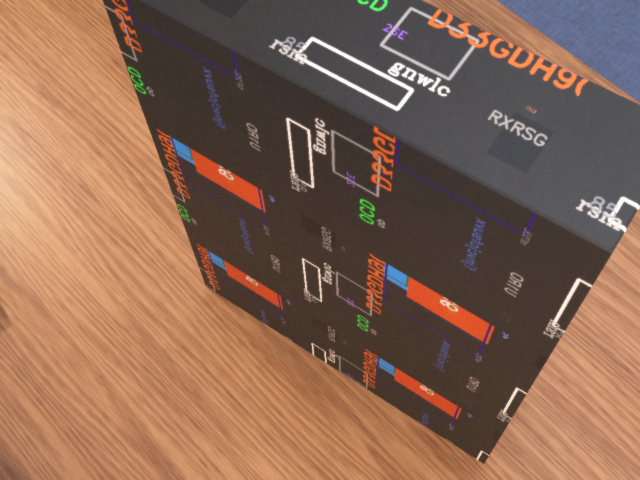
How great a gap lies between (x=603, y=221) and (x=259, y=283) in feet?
0.826

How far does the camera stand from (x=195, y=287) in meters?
0.550

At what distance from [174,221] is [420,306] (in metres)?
0.250

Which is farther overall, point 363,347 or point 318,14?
point 363,347

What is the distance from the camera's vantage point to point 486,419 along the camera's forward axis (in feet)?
1.413

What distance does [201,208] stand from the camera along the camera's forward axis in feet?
1.433

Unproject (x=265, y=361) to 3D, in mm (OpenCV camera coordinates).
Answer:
(-33, 74, 526)

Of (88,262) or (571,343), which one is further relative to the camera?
(88,262)

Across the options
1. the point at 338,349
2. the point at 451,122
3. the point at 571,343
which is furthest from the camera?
the point at 571,343

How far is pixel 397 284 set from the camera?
0.364 m

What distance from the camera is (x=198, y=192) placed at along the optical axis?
42.1 centimetres

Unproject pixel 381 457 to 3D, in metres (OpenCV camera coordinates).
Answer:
(0.035, 0.125, 0.497)

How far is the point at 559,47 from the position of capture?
2.061 feet

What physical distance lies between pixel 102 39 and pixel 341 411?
334mm

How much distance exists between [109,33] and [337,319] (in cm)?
32.6

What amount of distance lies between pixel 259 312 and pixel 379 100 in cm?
26.5

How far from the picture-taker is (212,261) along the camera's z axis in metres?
0.498

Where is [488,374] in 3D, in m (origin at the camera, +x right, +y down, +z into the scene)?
(0.074, 0.059, 0.382)

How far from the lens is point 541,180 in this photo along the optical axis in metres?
0.264

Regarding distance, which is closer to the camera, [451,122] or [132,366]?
[451,122]

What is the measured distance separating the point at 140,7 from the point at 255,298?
0.231 metres

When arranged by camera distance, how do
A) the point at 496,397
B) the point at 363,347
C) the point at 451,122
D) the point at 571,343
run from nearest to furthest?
the point at 451,122 < the point at 496,397 < the point at 363,347 < the point at 571,343

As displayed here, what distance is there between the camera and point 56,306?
547mm
